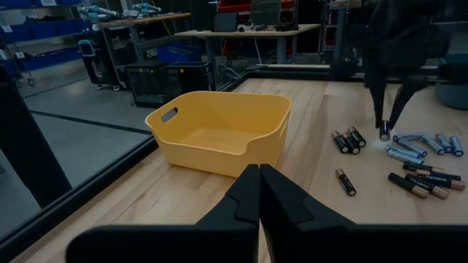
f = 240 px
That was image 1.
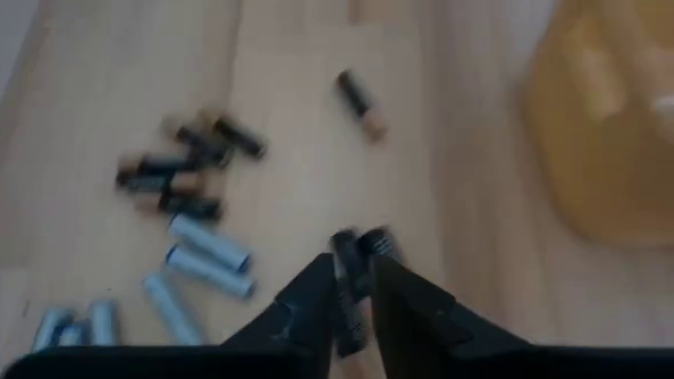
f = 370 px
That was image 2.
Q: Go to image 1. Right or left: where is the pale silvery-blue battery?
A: right
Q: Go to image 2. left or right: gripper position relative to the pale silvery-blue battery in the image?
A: right
